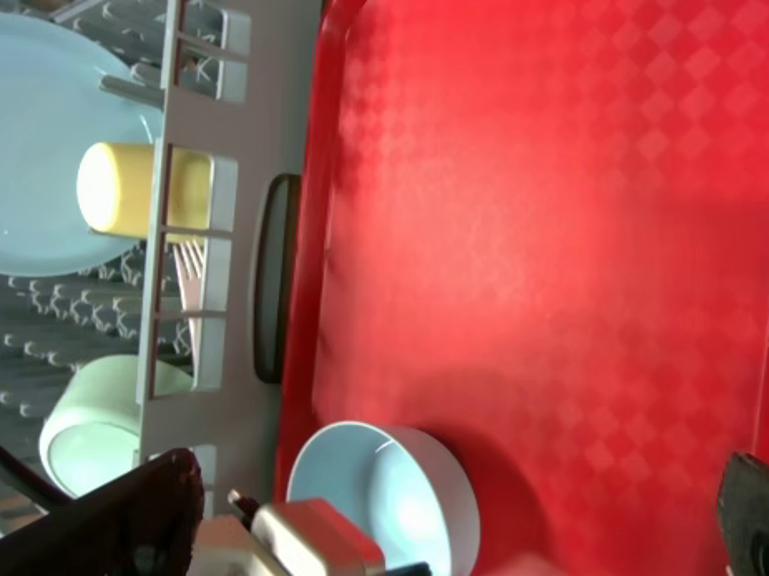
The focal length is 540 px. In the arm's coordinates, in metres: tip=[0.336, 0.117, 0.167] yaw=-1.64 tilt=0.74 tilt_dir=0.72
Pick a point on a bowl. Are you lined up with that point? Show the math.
Bowl: at (382, 478)
Going straight down, the gripper lands at: (672, 378)
Gap right in the image ≈ -0.167 m
Gap up in the image ≈ -0.072 m
Image right, in the arm's axes = (cos(yaw), sin(yaw)) = (cos(-1.64), sin(-1.64)) = (-0.069, -0.998)
Image up, in the arm's axes = (-sin(yaw), cos(yaw)) = (0.998, -0.069)
Move = gap right × image right + gap up × image up = -0.167 × (-0.069, -0.998) + (-0.072) × (0.998, -0.069) = (-0.060, 0.172) m
New position = tip + move = (0.336, 0.117) + (-0.060, 0.172) = (0.276, 0.289) m
Distance to move = √((-0.060)² + 0.172²) = 0.182 m
Lined up (within 0.02 m)? 0.182 ≥ 0.02, so no
